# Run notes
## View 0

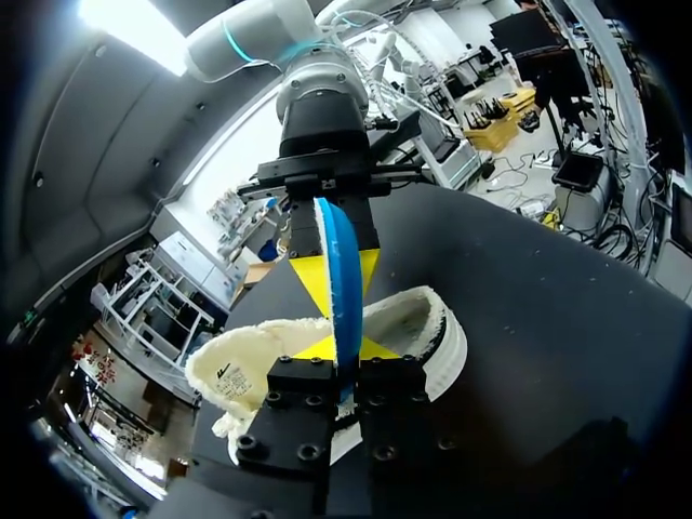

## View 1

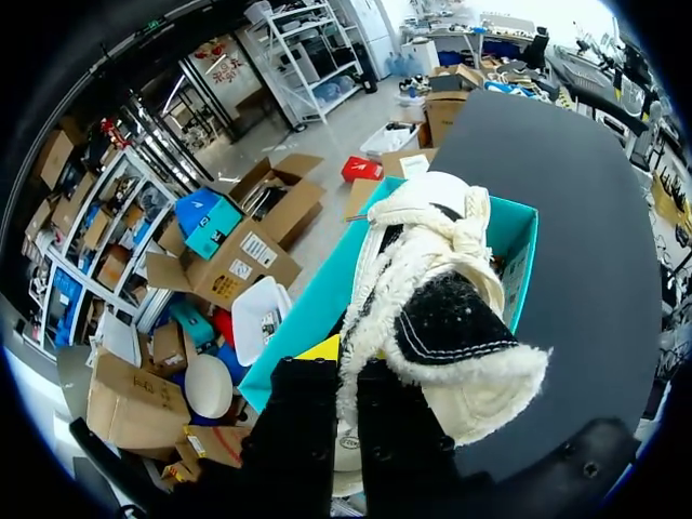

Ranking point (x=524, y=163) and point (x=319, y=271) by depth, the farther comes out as point (x=524, y=163).
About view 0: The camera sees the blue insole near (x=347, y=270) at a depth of 2.9 inches.
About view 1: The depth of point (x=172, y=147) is 64.0 inches.
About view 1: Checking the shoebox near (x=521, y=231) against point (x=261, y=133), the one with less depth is the shoebox near (x=521, y=231).
